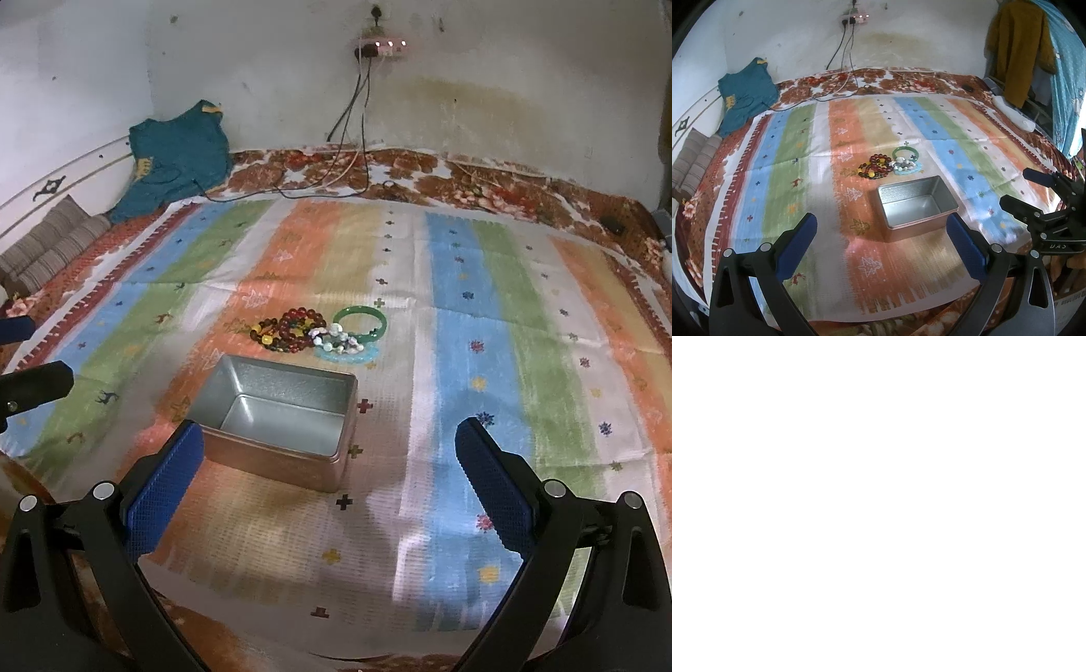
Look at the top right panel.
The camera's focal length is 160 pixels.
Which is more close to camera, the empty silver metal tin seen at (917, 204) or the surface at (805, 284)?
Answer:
surface at (805, 284)
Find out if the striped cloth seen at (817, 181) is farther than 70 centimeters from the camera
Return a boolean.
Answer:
false
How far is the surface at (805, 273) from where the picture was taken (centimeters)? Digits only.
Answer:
21.5
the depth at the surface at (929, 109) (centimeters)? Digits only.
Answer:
70.1
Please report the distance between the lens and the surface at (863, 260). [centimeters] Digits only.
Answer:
24.9
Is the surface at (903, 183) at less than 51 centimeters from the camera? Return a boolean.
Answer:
true
